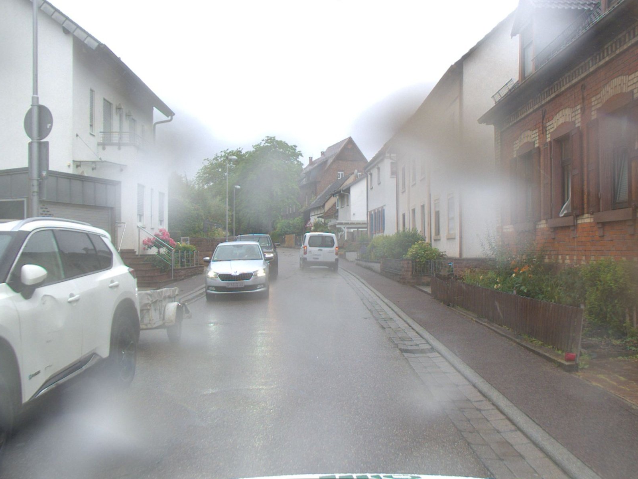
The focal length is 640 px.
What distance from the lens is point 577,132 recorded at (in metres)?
11.7

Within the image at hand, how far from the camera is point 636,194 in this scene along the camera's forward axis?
31.4 feet

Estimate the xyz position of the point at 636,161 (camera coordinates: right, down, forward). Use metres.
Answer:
(4.77, -1.11, 9.54)

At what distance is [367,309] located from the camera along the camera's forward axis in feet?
47.6

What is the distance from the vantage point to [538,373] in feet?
23.7

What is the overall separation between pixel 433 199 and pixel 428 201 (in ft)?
2.96

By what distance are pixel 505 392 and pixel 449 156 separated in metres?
17.8

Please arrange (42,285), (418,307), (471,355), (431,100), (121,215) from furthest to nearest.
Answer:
(431,100), (121,215), (418,307), (471,355), (42,285)

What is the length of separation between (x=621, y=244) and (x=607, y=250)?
56cm

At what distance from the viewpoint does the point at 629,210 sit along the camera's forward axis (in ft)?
32.1

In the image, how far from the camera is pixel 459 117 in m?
21.8

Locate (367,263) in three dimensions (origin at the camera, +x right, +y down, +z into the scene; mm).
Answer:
(2423, 1125, 31839)

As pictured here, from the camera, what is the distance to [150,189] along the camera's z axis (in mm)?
25210

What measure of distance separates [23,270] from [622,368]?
248 inches

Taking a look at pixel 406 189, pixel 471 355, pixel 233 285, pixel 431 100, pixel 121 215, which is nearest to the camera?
pixel 471 355

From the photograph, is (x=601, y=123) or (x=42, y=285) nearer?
(x=42, y=285)

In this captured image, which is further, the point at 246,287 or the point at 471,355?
the point at 246,287

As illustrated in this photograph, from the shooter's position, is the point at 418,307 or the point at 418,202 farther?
the point at 418,202

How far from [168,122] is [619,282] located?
2501cm

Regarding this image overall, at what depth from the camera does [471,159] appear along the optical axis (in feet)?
68.2

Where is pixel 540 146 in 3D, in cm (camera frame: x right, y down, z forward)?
(486, -194, 1395)

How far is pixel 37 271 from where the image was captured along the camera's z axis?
4.80 m

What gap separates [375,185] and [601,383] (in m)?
42.1
